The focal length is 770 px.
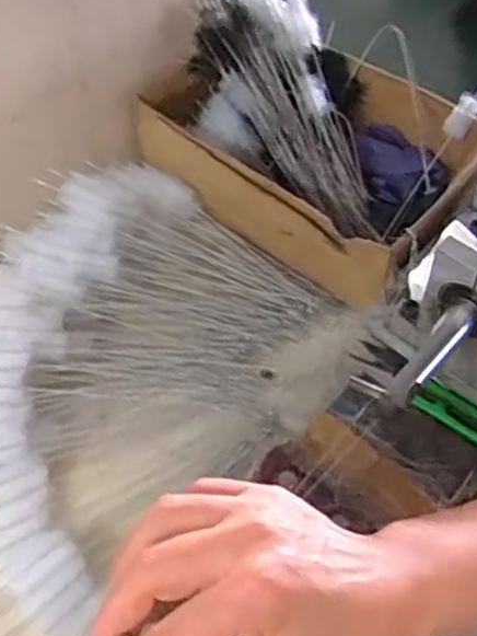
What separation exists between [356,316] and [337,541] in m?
0.307

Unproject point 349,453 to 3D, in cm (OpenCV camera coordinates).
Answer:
(7.3, 8.7, 51.5)

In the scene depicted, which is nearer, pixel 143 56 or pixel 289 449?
pixel 289 449

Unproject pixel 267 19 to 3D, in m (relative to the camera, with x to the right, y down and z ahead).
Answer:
(0.026, -0.274, 0.683)

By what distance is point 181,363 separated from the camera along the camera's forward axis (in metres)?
0.601

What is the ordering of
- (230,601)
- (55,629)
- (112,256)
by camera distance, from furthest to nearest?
(112,256)
(55,629)
(230,601)

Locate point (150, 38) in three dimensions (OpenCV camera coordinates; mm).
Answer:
(-79, -250, 677)

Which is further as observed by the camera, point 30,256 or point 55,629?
point 30,256

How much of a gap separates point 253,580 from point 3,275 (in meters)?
0.374

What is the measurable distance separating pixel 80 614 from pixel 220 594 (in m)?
0.216

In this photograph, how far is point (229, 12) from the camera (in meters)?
0.668

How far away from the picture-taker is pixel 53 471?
0.557m

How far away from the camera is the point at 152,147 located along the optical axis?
677 mm

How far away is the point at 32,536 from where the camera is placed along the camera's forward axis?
1.700 feet

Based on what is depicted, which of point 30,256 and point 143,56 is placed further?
point 143,56

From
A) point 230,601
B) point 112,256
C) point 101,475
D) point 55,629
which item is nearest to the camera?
point 230,601

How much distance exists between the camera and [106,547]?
0.538m

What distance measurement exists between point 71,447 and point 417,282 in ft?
0.871

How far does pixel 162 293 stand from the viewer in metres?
0.626

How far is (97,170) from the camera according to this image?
0.675 meters

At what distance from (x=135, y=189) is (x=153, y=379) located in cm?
17.3

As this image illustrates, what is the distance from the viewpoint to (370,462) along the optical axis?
0.514 meters

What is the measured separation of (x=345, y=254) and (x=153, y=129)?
0.210m
